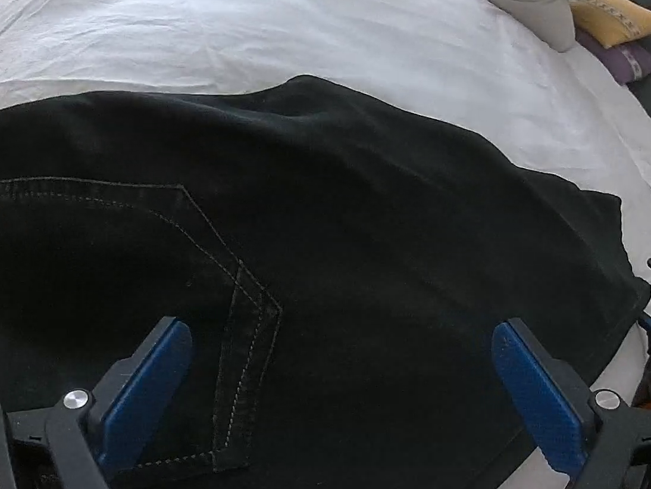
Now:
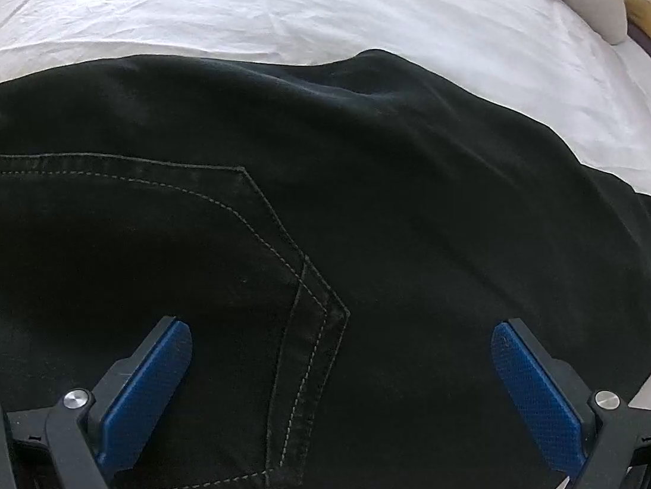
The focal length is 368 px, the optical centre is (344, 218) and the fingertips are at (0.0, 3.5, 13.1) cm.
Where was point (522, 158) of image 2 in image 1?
[452, 166]
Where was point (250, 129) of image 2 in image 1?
[187, 148]
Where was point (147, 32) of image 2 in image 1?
[100, 70]
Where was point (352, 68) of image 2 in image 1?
[282, 94]
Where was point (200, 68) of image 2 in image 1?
[145, 101]
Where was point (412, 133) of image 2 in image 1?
[338, 150]
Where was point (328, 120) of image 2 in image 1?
[255, 137]
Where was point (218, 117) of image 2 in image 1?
[160, 139]
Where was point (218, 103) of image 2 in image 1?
[160, 128]
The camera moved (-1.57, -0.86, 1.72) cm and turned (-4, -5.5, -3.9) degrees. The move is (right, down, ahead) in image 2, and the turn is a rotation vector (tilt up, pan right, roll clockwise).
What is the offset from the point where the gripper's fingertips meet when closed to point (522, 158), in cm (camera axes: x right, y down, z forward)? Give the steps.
Match in image 1: (452, 166)
Lens distortion: too large to triangulate
Depth ≈ 22.1 cm
Right of the camera ≈ 11.8 cm
Down from the camera ≈ -4.0 cm
From the fingertips = (right, down, depth) − fingertips = (11.8, -4.0, 22.1) − (0.0, 3.5, 13.1) = (11.8, -7.5, 9.0) cm
Is that point where the fingertips would close? no
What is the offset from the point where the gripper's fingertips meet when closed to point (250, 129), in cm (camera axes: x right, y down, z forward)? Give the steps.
Match in image 1: (187, 148)
Lens distortion: too large to triangulate
Depth ≈ 14.6 cm
Right of the camera ≈ -3.9 cm
Down from the camera ≈ -3.7 cm
From the fingertips = (right, down, depth) − fingertips = (-3.9, -3.7, 14.6) − (0.0, 3.5, 13.1) = (-3.9, -7.2, 1.5) cm
Is that point where the fingertips would close? no
